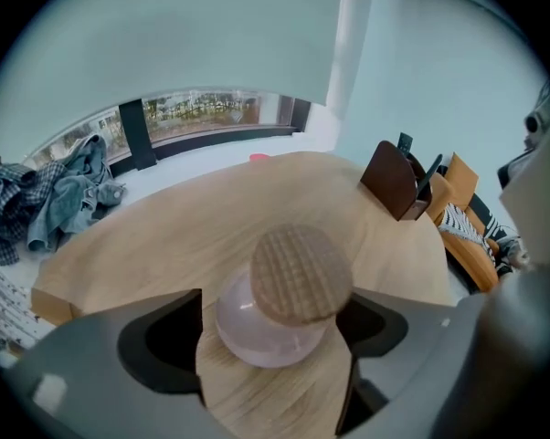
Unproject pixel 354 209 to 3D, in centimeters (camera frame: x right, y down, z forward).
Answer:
(14.9, -1.9, 24.0)

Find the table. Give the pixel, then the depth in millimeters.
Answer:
[163, 235], 147 millimeters

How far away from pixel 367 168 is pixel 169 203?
1.432ft

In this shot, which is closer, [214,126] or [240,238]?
[240,238]

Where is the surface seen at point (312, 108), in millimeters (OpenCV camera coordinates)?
(240, -723, 739)

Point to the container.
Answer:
(295, 267)

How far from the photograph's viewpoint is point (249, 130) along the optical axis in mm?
661

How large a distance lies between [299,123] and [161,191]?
97.9 centimetres

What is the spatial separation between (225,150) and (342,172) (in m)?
0.474

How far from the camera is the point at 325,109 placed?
2.261 feet

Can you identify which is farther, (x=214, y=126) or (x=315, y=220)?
(x=214, y=126)

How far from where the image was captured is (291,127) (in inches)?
33.61

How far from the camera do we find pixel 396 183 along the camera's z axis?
0.232 metres

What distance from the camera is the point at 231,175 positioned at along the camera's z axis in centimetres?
26.2

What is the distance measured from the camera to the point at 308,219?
202 millimetres

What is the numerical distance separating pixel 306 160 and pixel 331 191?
0.158m

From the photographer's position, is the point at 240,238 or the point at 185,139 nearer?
the point at 240,238

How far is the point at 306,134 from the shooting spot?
2.878 ft

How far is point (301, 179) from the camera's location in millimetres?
287
